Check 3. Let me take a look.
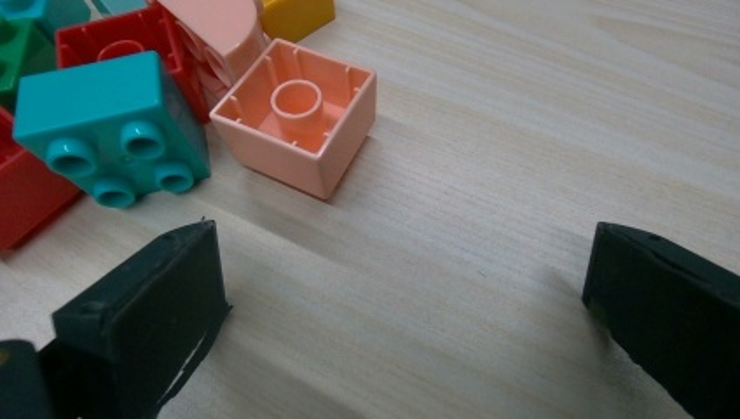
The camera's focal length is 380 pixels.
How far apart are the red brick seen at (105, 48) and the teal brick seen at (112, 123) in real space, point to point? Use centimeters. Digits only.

4.6

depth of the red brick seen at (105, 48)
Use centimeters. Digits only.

11.3

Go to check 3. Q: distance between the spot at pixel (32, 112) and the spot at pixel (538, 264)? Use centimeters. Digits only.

12.7

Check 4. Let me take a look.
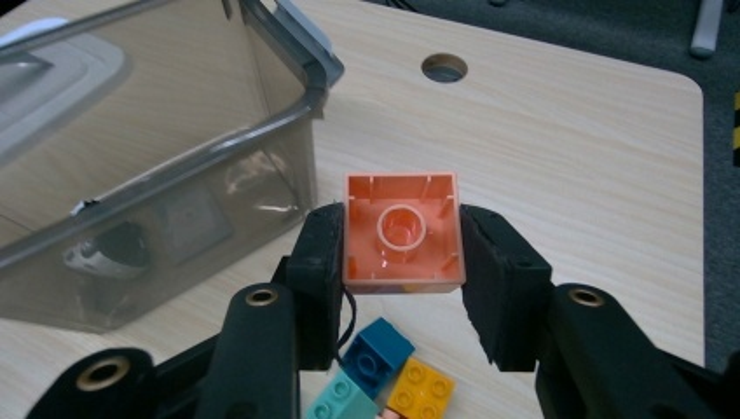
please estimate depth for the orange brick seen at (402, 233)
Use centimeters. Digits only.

10.0

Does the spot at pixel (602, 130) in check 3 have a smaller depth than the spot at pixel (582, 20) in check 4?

Yep

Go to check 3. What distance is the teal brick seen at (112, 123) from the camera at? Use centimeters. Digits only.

8.5

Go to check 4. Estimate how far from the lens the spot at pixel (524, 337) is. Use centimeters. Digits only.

7.5

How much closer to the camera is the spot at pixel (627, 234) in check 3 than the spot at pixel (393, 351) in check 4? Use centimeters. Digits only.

16.1

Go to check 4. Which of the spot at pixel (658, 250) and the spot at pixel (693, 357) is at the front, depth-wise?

spot at pixel (693, 357)

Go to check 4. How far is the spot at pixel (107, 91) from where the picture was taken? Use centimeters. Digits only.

28.2

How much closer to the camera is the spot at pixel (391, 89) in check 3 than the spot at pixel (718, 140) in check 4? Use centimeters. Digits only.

101.6

